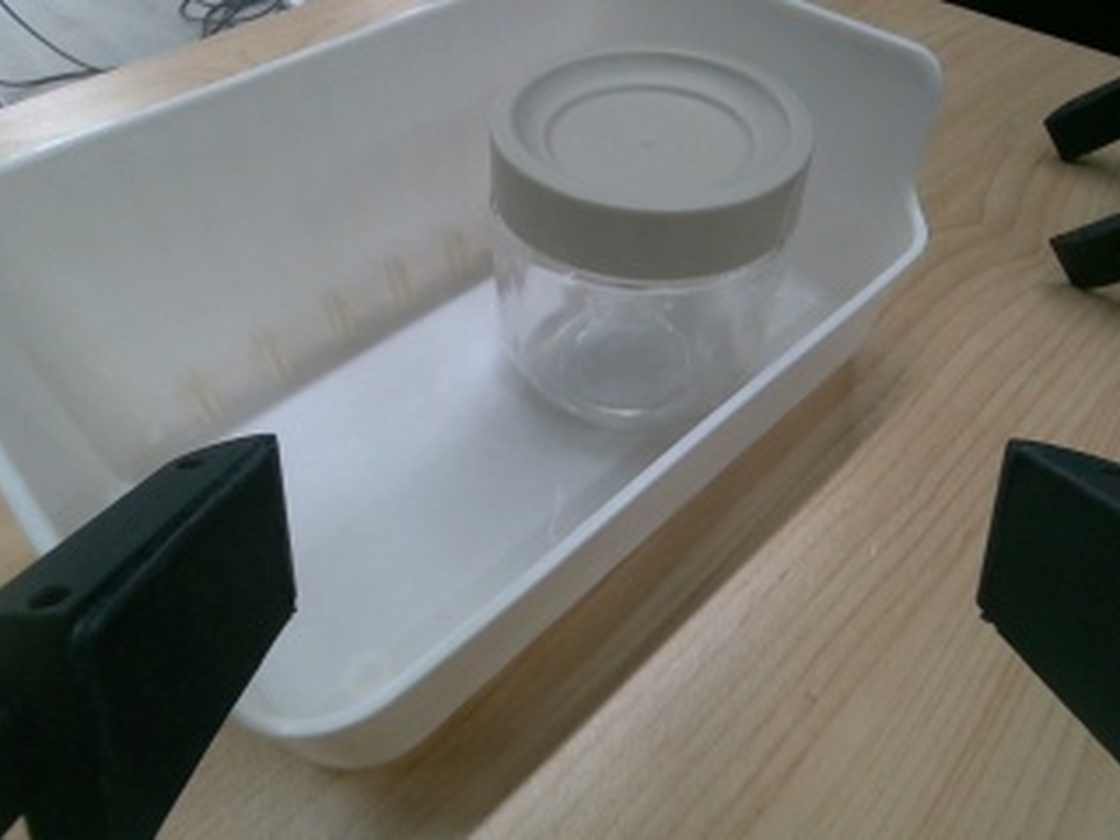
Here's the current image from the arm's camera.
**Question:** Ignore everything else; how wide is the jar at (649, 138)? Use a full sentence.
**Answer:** The jar at (649, 138) measures 0.070 m across.

